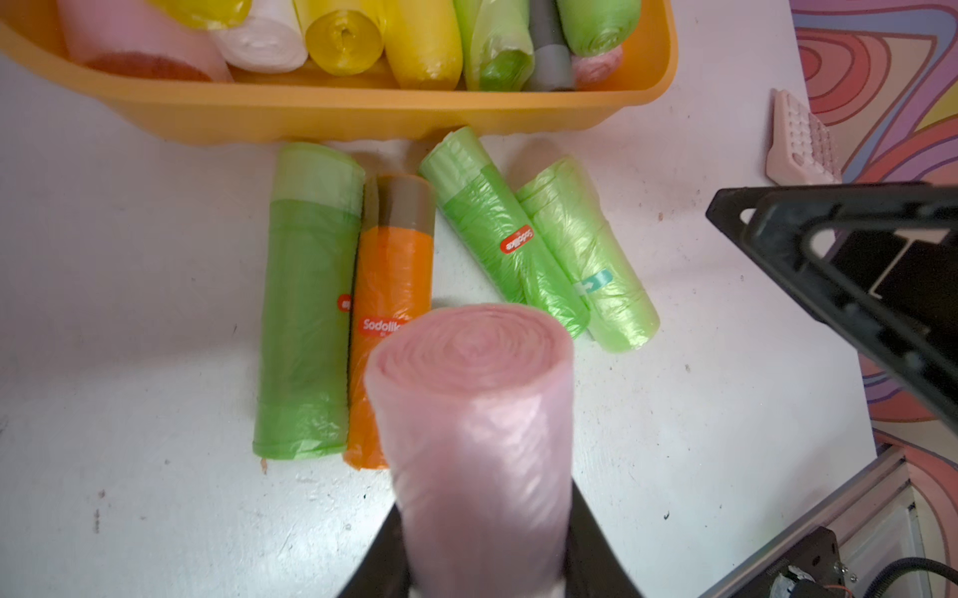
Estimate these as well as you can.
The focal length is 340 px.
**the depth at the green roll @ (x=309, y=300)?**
~16.7 cm

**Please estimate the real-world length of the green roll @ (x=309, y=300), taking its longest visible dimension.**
~14.6 cm

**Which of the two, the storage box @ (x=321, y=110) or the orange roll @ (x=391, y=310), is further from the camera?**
The orange roll

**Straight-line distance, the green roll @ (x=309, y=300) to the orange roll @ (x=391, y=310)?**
~4.0 cm

